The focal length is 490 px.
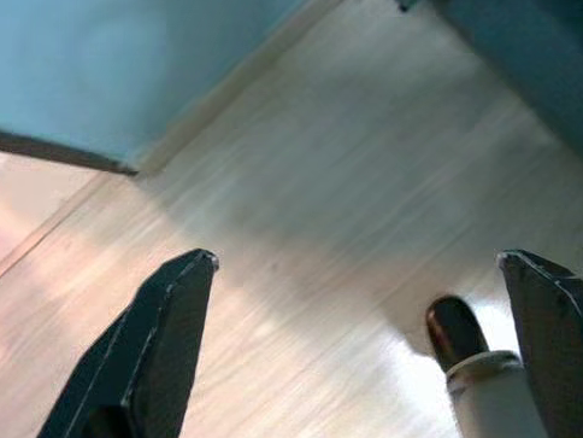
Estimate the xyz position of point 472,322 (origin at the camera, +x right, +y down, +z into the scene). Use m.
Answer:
(0.218, 0.124, 0.583)

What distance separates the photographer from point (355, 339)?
25.46 inches

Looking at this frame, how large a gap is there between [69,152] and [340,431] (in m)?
0.48

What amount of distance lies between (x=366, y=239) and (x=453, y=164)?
152 mm

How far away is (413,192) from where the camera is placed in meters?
0.64

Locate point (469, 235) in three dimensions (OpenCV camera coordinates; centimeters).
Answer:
(23.3, 2.2, 63.1)

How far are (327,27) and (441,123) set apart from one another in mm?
210

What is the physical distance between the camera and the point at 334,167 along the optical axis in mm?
659

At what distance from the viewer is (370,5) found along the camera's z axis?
0.67m

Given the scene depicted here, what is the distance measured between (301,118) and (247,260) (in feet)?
0.67

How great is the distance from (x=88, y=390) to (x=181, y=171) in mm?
641

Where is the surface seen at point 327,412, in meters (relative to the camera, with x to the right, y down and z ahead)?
(0.047, 0.248, 0.645)

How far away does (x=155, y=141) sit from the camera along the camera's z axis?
26.70 inches

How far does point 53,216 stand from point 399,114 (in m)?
0.51

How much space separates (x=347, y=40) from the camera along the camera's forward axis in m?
0.67

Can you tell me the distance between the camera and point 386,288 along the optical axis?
643mm

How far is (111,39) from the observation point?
437mm

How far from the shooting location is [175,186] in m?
0.69
